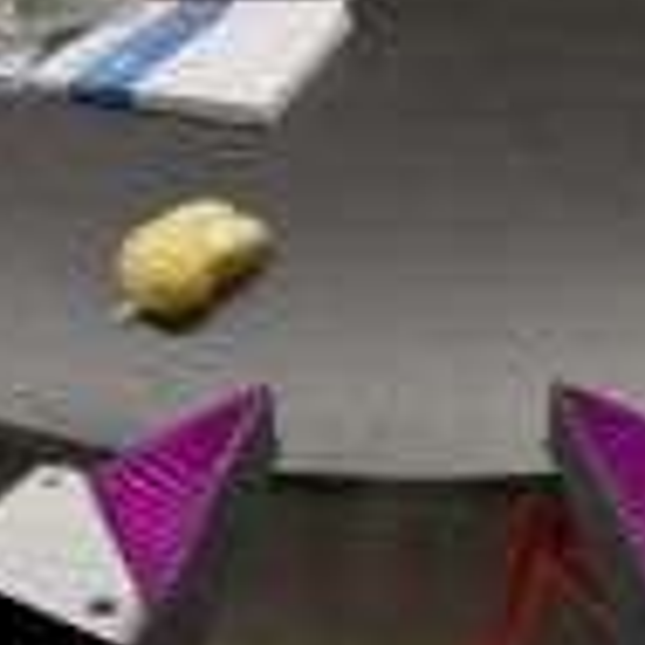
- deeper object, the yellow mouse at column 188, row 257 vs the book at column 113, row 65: The book.
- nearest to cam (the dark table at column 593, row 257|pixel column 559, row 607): The dark table at column 593, row 257.
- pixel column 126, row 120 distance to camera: 50.8 cm.
